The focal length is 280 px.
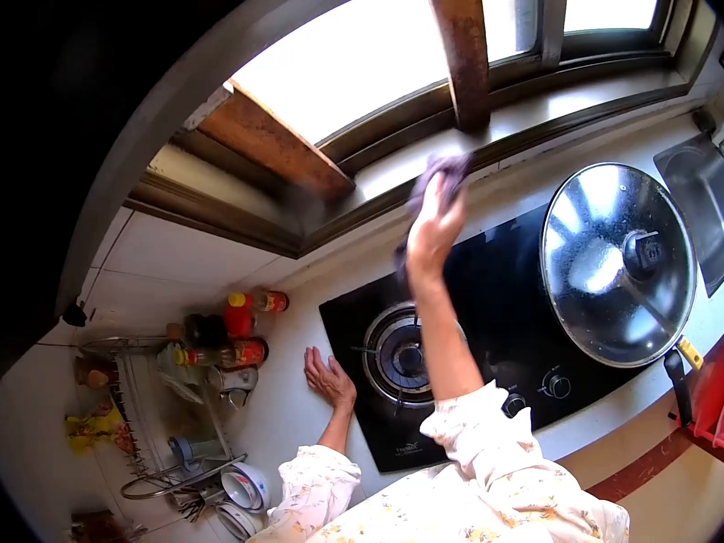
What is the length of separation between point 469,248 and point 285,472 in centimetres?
61.9

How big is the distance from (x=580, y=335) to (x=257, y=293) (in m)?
0.62

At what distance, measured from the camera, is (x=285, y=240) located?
45.5cm

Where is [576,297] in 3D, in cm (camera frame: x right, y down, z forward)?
(29.2, 3.4, 29.9)

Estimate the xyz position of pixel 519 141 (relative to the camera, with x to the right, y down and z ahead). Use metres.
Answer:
(0.244, -0.206, 0.354)

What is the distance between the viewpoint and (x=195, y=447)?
21.60 inches

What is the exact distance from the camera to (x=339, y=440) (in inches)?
17.42

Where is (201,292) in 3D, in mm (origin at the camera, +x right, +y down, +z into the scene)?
(-387, 49, 592)

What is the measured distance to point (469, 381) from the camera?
1.007ft

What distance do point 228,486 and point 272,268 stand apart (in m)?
0.70

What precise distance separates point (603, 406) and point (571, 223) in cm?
38.0

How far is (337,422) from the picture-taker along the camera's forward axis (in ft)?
1.57

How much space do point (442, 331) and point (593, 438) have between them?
0.47 meters

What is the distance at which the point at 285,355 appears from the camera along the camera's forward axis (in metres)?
0.65

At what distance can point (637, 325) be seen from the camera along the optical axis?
0.24m

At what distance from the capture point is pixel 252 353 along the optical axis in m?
0.60

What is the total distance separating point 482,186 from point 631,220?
28.8cm

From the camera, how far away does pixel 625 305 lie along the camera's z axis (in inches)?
9.96
